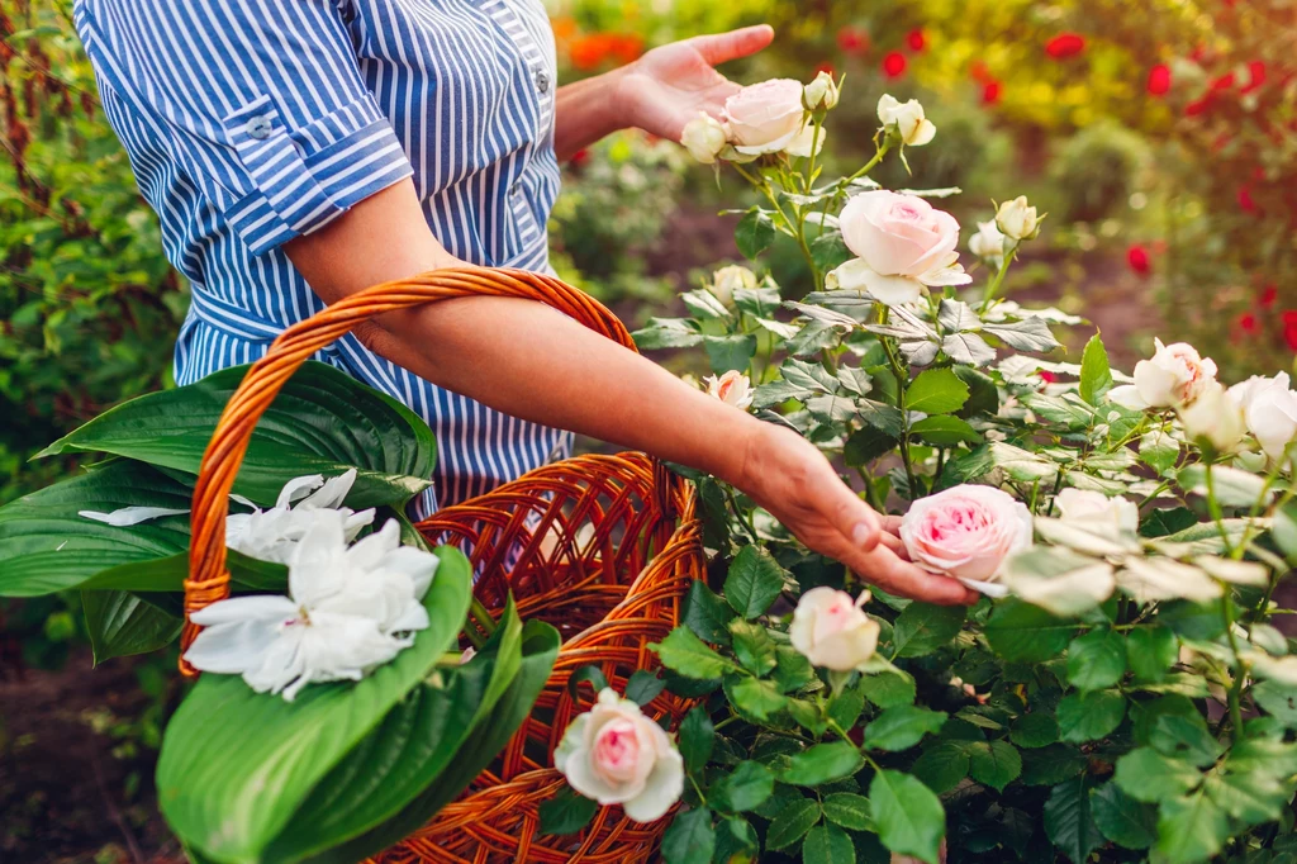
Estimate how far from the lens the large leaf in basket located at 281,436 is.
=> It's 90.9 cm away.
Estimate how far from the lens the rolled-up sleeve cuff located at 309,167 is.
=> It's 82.4 cm away.
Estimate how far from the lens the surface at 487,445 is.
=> It's 112.8 cm away.
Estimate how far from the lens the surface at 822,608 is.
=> It's 76.2 cm away.
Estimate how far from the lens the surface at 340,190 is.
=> It's 82.8 cm away.
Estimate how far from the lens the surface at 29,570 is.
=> It's 78.2 cm away.
